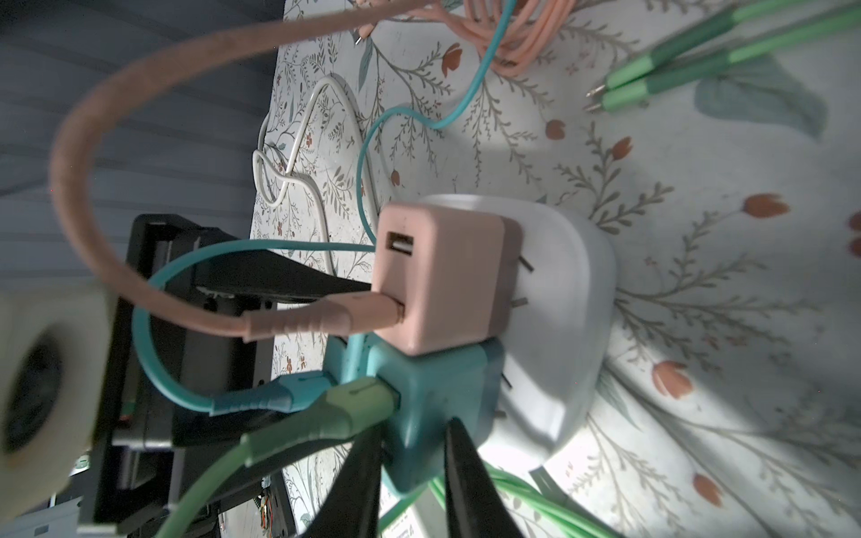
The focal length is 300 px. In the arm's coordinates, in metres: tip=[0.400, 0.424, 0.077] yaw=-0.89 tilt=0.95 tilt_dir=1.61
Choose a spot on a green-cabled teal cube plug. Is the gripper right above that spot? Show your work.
Green-cabled teal cube plug: pixel (437, 387)
Spot straight below the gripper: (412, 434)
Error right in the picture ≈ 0.012 m
Error up in the picture ≈ 0.016 m
Picture right, in the arm's axes = (cos(yaw), sin(yaw)) = (cos(-0.89), sin(-0.89)) = (0.629, -0.777)
Picture up, in the arm's axes = (-sin(yaw), cos(yaw)) = (0.777, 0.629)
Move = error right * picture right + error up * picture up = 0.012 * (0.629, -0.777) + 0.016 * (0.777, 0.629) = (0.020, 0.001) m
Target = tip + move = (0.400, 0.424) + (0.020, 0.001) = (0.420, 0.425) m
Distance to move = sqrt(0.020^2 + 0.001^2) = 0.02002 m
Lined up (within 0.02 m)? 0.02002 >= 0.02, so no
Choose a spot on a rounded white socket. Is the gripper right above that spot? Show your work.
Rounded white socket: pixel (558, 303)
Spot straight below the gripper: (412, 434)
Error right in the picture ≈ 0.032 m
Error up in the picture ≈ 0.037 m
Picture right, in the arm's axes = (cos(yaw), sin(yaw)) = (cos(-0.89), sin(-0.89)) = (0.629, -0.777)
Picture up, in the arm's axes = (-sin(yaw), cos(yaw)) = (0.777, 0.629)
Move = error right * picture right + error up * picture up = 0.032 * (0.629, -0.777) + 0.037 * (0.777, 0.629) = (0.049, -0.002) m
Target = tip + move = (0.400, 0.424) + (0.049, -0.002) = (0.449, 0.422) m
Distance to move = sqrt(0.049^2 + (-0.002)^2) = 0.049 m
Lined up (within 0.02 m)? 0.049 >= 0.02, so no
